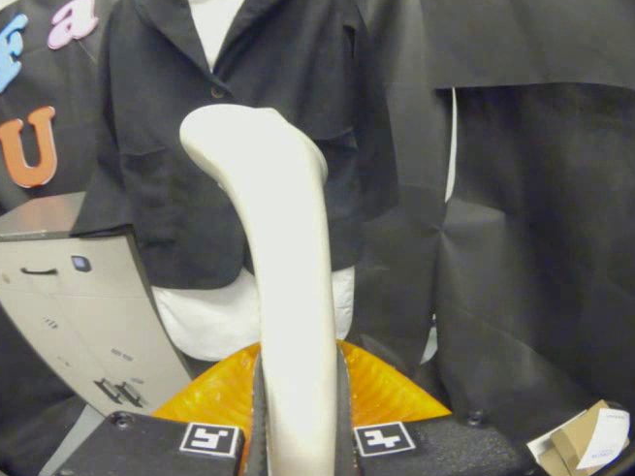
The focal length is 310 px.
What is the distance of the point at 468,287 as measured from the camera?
36.71 inches

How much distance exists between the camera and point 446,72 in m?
0.72

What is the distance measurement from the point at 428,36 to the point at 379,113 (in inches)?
23.43

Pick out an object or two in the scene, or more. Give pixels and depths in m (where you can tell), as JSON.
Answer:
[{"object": "white shirt", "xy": [215, 5], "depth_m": 0.321}, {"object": "garment steamer", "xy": [282, 253]}, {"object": "dark jacket", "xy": [180, 156]}]

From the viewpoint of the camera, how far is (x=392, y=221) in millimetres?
1111

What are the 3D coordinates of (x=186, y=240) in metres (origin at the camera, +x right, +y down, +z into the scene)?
(-0.185, 0.007, 0.416)

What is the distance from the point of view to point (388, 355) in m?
1.33

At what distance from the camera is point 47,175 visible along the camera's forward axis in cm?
71.7

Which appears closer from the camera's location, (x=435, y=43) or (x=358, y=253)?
(x=358, y=253)

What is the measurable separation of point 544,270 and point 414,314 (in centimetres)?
60.1

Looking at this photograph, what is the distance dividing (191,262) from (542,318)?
0.87 m

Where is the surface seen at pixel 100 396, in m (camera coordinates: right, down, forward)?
(-0.668, 0.595, 0.667)

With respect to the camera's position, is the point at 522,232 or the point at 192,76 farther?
the point at 522,232

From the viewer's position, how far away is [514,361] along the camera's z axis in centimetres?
75.7

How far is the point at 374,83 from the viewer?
0.45 metres

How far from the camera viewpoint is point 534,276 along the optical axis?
27.40 inches

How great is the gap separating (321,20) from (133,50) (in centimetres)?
28.9

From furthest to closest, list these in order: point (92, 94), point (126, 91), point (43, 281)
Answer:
point (92, 94)
point (43, 281)
point (126, 91)
